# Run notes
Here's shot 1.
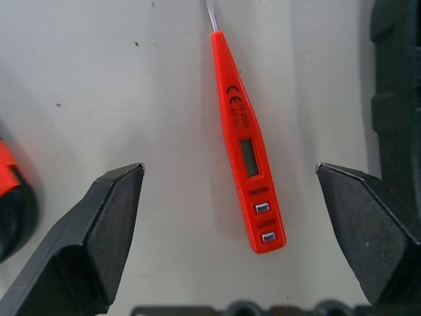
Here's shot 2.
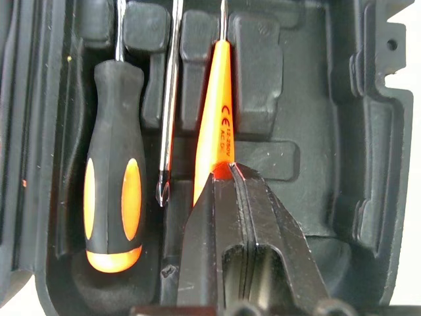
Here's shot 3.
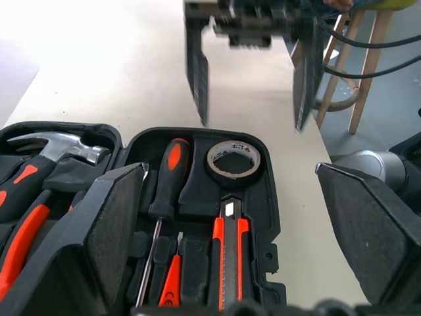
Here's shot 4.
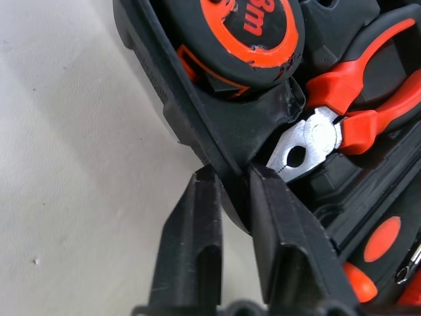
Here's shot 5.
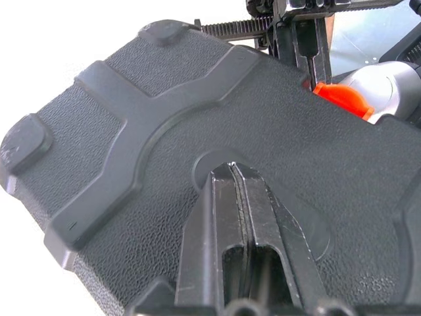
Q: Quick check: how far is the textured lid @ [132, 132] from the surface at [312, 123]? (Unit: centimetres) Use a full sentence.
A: The distance from the textured lid @ [132, 132] to the surface at [312, 123] is 7.8 cm.
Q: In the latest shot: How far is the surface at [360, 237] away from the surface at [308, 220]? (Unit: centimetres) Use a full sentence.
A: Measured point to point, the surface at [360, 237] and the surface at [308, 220] are 1.9 cm apart.
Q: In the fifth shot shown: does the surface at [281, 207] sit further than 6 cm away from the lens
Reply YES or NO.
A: YES
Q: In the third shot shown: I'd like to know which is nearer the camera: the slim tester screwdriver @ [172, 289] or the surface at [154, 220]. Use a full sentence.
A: In the comparison between the slim tester screwdriver @ [172, 289] and the surface at [154, 220], the closer to the camera is the slim tester screwdriver @ [172, 289].
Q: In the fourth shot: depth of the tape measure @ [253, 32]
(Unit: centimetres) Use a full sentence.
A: The camera sees the tape measure @ [253, 32] at a depth of 9.7 cm.
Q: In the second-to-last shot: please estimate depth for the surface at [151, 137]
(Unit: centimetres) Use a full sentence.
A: From where the picture was taken, the surface at [151, 137] is about 10.9 cm away.
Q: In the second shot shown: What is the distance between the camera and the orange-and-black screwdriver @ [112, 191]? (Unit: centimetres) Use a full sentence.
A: Measured from the camera, the orange-and-black screwdriver @ [112, 191] is 9.3 cm away.
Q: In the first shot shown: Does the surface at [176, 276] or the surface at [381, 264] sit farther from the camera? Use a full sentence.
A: Checking the surface at [176, 276] against the surface at [381, 264], the farther from the camera turns out to be the surface at [176, 276].
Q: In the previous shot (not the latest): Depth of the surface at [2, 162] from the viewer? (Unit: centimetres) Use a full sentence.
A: Looking through the camera, the surface at [2, 162] is about 8.5 cm away.
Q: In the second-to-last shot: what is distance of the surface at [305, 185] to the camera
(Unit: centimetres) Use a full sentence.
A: From where the picture was taken, the surface at [305, 185] is about 11.4 cm away.
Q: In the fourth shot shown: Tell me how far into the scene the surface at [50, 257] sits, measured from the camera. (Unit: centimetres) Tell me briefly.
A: The depth of the surface at [50, 257] is 8.9 cm.
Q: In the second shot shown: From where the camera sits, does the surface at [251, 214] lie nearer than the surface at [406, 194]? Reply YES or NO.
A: YES
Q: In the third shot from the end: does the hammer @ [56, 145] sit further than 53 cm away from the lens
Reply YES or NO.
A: NO
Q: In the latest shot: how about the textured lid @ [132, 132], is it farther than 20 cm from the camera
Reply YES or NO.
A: NO
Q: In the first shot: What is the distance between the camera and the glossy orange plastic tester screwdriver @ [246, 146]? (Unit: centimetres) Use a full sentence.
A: The glossy orange plastic tester screwdriver @ [246, 146] is at a depth of 12.0 cm.
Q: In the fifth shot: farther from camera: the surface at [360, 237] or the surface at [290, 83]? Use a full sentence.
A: Out of the surface at [360, 237] and the surface at [290, 83], the one further from the camera is the surface at [290, 83].
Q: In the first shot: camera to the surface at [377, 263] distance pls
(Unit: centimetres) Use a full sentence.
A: Seen from the camera, the surface at [377, 263] lies at a depth of 6.8 cm.
